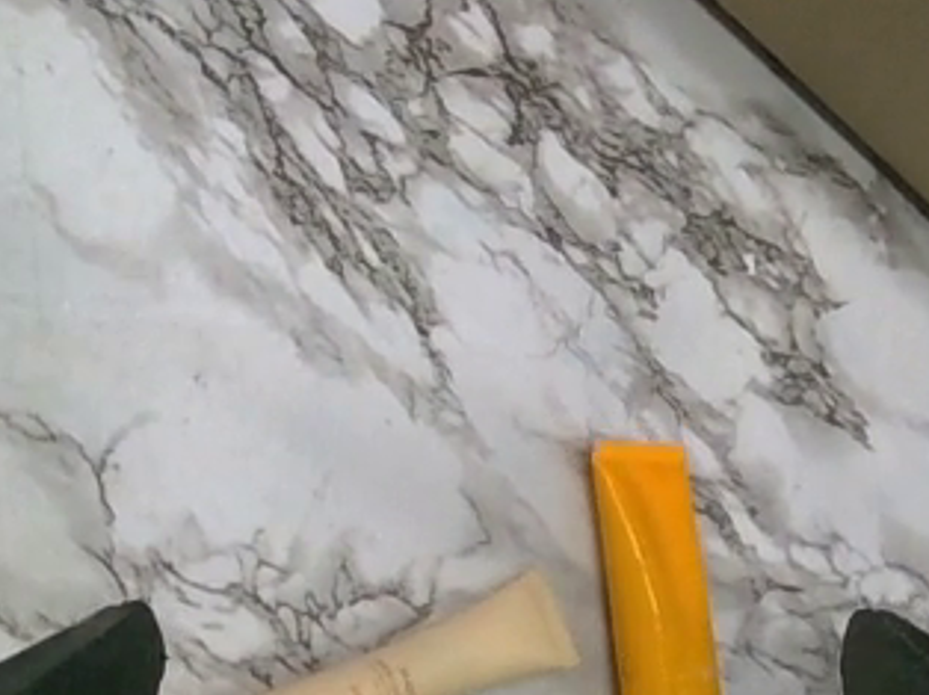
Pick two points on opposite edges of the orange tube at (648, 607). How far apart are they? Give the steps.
Actual span ≈ 3.2 cm
Edges: (607, 613), (707, 599)
Apparent span = sqrt((707 - 607)^2 + (613 - 599)^2) = 101 px
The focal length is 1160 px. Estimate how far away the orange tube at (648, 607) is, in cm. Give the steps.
Depth = focal length * actual span / apparent span = 1160 * 3.2 / 101 = 36.8 cm
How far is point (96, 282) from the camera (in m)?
0.267
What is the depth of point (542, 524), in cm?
34.6
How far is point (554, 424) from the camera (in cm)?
35.3
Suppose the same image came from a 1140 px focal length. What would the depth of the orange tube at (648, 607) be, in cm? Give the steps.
Depth = focal length * actual span / apparent span = 1140 * 3.2 / 101 = 36.1 cm
